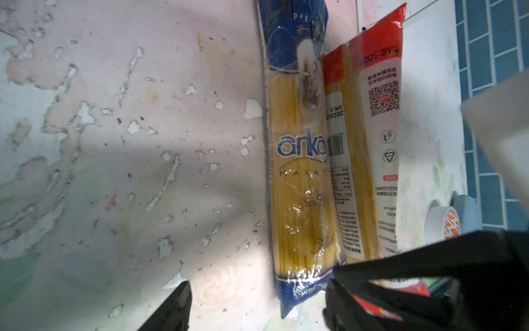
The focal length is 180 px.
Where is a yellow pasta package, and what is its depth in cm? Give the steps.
Pixel: (293, 21)
Endpoints: (269, 158), (328, 155)
Size in pixels = sqrt((328 - 269)^2 + (158 - 155)^2) = 59 px
True size ≈ 5.3 cm
Depth = focal length * true size / size in pixels = 180 * 5.3 / 59 = 16.2 cm
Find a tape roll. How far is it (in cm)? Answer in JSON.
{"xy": [441, 226], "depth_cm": 32.4}
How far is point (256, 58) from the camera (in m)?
0.169
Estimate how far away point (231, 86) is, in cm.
15.7
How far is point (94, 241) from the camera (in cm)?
10.9
